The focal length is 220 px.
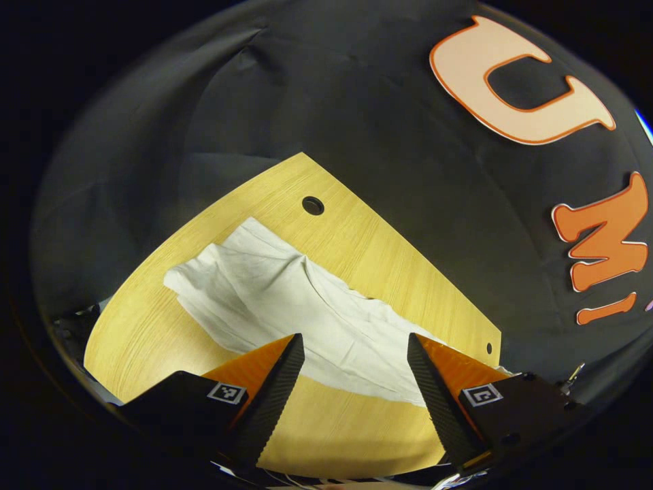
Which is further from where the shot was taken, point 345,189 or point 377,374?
point 345,189

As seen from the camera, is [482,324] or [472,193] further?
[482,324]

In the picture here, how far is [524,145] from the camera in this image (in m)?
0.223

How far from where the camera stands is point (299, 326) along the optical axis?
375 millimetres

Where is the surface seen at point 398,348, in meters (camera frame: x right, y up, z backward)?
(0.162, -0.276, -0.437)

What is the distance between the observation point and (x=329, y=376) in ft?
1.119

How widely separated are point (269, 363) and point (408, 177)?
483 mm

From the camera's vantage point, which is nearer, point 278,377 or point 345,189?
point 278,377

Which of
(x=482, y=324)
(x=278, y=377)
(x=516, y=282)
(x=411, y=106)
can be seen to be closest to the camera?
(x=278, y=377)

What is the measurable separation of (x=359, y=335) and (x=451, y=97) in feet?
1.844

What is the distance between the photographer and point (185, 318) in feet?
0.949

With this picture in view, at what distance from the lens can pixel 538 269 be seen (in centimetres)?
35.0

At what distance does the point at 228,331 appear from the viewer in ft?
1.026

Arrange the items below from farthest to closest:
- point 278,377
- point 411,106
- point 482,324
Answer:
point 482,324 > point 411,106 > point 278,377

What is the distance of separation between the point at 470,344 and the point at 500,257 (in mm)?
423

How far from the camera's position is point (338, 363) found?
363 millimetres

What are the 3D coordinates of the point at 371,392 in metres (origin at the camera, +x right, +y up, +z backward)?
(0.080, -0.353, -0.354)

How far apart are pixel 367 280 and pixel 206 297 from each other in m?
0.363

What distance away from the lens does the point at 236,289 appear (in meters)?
0.359

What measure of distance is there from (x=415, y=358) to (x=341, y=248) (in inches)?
16.66

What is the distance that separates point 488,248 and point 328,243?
40.6cm

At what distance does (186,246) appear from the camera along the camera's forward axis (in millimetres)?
353

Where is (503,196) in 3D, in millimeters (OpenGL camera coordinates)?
(351, 116, -321)
